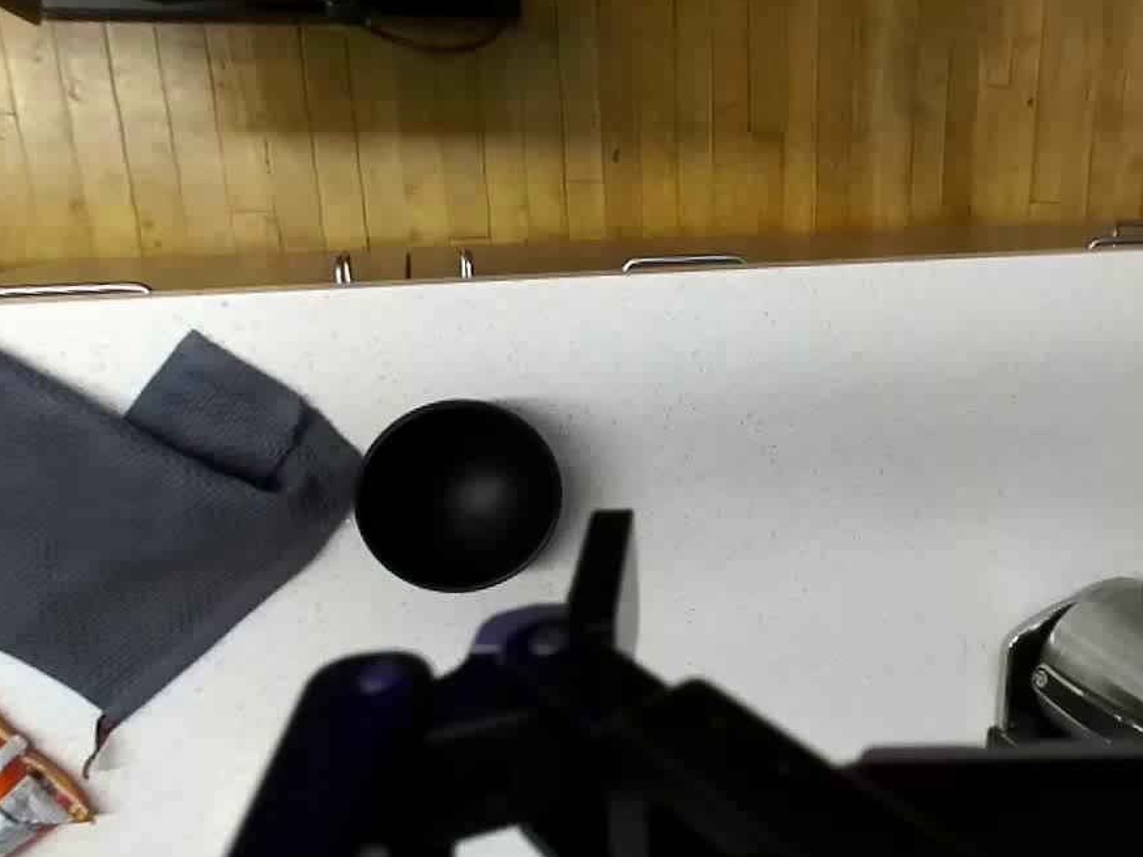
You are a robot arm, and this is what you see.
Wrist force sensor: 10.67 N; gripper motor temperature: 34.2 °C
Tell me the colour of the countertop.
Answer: The countertop is white with small speckles.
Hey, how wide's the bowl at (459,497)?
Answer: 0.121m
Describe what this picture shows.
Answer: A robot gripper hovers over a white speckled countertop that holds a black bowl, a dark grey towel, part of a shiny packet and a metallic object, with a wooden floor beyond.
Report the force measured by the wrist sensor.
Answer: The wrist force sensor reads 10.67 N.
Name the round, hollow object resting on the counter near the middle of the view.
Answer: It is a bowl.
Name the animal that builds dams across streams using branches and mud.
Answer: The beaver
